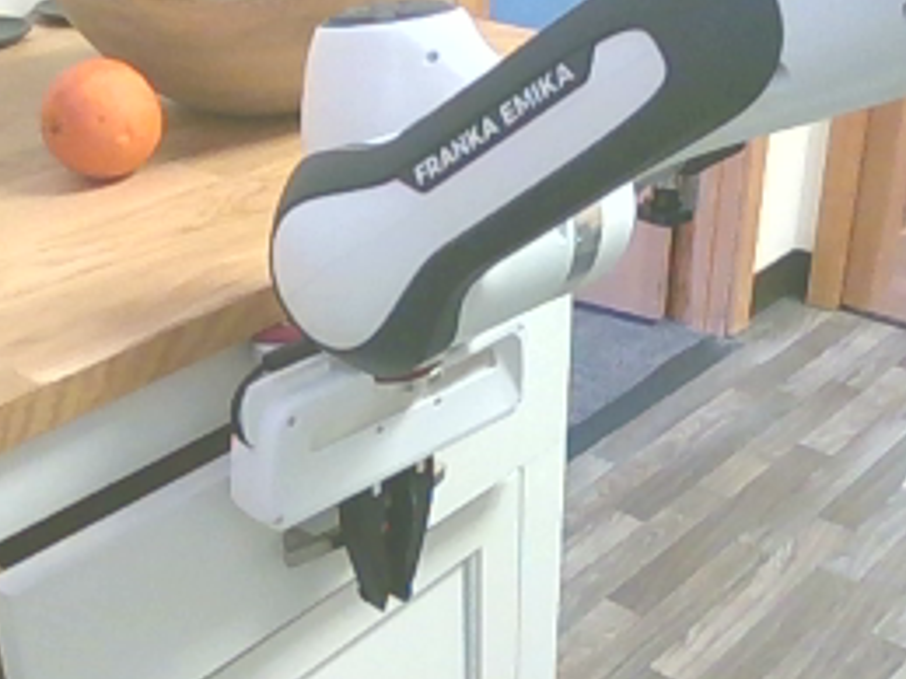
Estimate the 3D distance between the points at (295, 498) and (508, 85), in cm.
29.3
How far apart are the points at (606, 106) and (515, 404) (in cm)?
36.0
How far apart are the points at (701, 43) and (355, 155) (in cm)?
15.9
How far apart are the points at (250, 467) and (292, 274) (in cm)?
15.7
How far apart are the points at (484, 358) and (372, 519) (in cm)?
11.2
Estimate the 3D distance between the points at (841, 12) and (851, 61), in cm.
1.8
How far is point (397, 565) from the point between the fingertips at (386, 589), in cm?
2.1
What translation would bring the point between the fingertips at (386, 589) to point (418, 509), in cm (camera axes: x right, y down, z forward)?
1.9, -5.0, -2.5
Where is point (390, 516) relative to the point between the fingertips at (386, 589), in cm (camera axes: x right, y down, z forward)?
0.3, -4.8, -4.0
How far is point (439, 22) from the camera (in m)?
0.64
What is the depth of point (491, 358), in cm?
79.1
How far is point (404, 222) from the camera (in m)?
0.54
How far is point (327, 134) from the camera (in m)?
0.66
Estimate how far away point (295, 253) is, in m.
0.57
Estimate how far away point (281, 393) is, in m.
0.69
